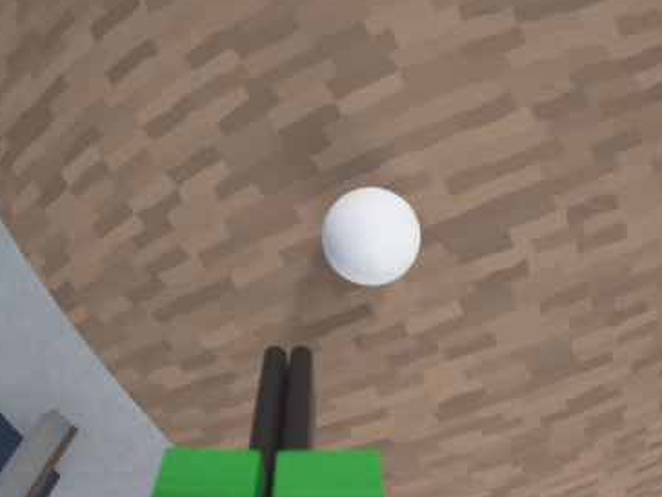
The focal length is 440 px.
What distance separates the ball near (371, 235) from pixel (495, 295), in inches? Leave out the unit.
3.3
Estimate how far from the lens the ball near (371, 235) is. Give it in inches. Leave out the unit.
6.2
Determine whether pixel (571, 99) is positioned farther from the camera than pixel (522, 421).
No
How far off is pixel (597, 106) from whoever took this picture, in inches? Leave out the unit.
6.4
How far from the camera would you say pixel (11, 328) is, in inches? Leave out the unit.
54.6
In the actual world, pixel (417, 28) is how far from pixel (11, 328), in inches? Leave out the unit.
72.0
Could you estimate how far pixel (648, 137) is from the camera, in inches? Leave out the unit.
6.4
